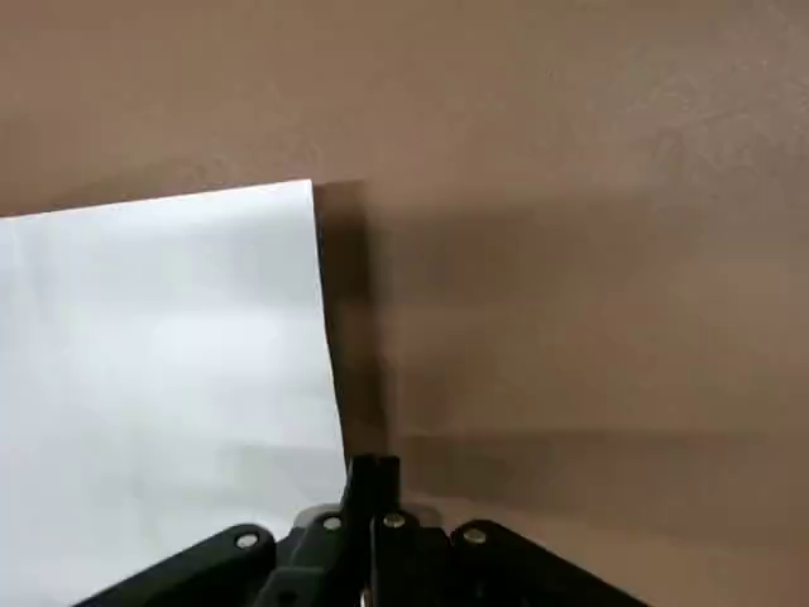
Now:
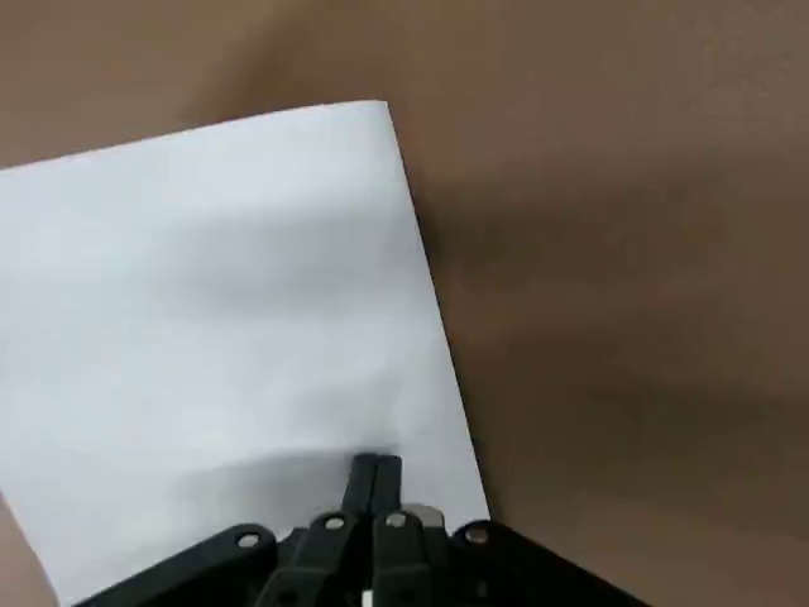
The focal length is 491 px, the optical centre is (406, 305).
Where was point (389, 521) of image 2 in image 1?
on the gripper
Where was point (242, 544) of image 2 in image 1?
on the gripper
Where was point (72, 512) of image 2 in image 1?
out of view
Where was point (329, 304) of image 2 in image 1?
out of view
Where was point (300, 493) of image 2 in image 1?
out of view
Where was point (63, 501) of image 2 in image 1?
out of view
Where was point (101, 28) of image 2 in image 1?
out of view
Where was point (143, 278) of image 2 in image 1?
out of view
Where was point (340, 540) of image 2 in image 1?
on the gripper
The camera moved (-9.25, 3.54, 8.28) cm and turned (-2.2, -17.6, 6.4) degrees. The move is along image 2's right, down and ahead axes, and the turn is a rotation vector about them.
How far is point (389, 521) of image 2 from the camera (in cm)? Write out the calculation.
Same point in image 1: it moves with the camera, so can't triangulate
Depth ≈ 10.8 cm
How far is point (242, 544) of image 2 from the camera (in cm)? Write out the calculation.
Same point in image 1: it moves with the camera, so can't triangulate
Depth ≈ 10.1 cm
